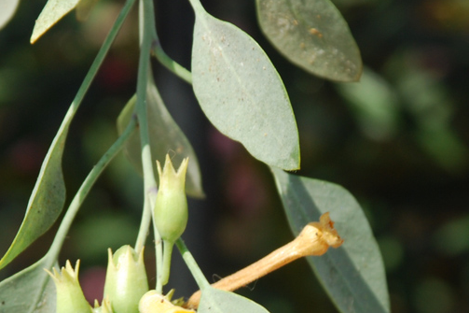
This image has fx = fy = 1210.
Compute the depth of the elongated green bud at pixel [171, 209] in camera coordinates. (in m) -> It's about 0.307 m away.
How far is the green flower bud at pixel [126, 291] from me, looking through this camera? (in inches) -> Roughly 12.3 in from the viewpoint.
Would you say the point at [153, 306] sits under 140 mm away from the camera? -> nope
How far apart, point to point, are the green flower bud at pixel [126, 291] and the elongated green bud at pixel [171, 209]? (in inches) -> Somewhere around 0.9 in.
